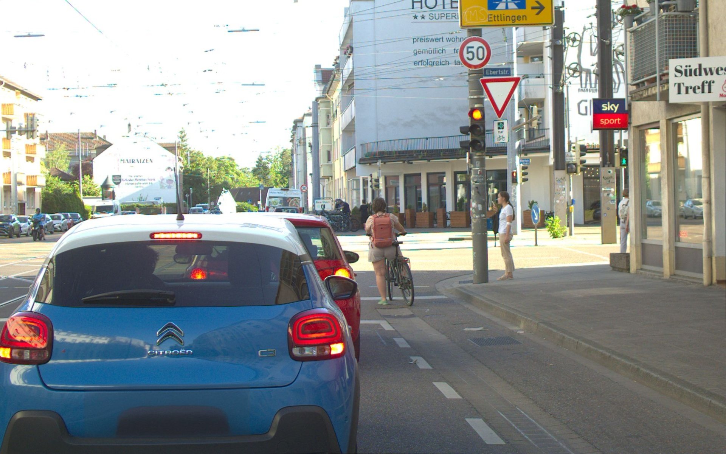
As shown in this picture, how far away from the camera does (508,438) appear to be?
8.77 metres

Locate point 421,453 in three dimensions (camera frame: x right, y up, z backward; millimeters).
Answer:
(384, -1437, -8129)

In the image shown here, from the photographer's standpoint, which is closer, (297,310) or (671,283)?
(297,310)

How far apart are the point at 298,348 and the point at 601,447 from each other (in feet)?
10.8

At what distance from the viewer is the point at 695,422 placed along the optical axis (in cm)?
905

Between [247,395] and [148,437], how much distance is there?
0.45m

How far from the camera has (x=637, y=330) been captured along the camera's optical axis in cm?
1401

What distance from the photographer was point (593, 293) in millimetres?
18993

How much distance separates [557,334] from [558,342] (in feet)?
0.44

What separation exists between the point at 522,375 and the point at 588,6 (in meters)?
53.0

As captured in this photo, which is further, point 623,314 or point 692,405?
point 623,314

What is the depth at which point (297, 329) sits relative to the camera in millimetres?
5754

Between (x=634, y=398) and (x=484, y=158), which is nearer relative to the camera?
(x=634, y=398)

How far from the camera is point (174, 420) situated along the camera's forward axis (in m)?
5.53

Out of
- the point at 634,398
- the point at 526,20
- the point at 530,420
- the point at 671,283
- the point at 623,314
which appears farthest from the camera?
the point at 526,20

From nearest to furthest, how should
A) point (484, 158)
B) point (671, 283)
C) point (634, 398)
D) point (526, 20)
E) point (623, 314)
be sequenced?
point (634, 398) < point (623, 314) < point (671, 283) < point (526, 20) < point (484, 158)

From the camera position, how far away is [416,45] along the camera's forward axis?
7391 cm

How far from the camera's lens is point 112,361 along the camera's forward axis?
18.3ft

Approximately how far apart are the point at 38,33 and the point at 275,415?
214 ft

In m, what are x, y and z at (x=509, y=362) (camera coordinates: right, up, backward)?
(1.47, -1.37, -12.77)

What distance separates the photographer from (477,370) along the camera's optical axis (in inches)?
489

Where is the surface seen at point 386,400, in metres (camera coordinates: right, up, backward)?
(0.21, -1.41, -10.37)

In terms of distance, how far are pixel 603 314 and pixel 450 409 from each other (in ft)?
20.9
